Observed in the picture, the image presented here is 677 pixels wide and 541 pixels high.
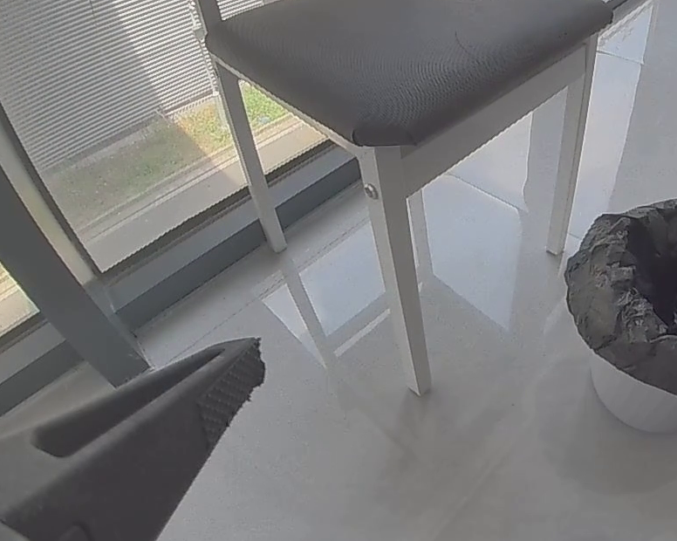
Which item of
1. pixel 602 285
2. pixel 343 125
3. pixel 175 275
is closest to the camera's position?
pixel 343 125

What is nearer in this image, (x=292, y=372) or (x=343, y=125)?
(x=343, y=125)

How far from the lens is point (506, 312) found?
2.232 ft

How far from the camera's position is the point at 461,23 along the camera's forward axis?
1.242 feet

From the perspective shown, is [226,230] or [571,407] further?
[226,230]

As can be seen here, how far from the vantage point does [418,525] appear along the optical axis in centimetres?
52.9

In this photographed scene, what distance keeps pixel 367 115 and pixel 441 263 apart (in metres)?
0.493

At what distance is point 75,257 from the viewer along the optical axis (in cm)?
69.7

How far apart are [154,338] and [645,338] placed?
2.292 ft

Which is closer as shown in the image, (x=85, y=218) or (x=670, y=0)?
(x=85, y=218)

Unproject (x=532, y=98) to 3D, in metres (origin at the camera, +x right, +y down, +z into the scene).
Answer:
(0.199, -0.172, 0.413)

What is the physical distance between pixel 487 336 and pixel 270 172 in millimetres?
494

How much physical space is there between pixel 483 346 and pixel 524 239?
227 mm

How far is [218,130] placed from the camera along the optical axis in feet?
2.534

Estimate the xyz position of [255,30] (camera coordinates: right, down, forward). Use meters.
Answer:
(-0.099, -0.245, 0.440)

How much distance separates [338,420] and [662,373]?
40.8cm

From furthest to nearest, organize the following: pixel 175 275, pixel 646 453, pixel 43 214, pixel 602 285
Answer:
pixel 175 275 > pixel 43 214 > pixel 646 453 > pixel 602 285

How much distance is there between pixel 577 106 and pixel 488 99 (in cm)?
27.3

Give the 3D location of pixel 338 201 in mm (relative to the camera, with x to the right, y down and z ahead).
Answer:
(-3, -135, 906)

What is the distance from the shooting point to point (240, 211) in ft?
2.743

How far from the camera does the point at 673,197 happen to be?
2.424 feet

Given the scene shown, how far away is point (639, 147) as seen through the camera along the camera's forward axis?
847 millimetres

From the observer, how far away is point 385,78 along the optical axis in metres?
0.324
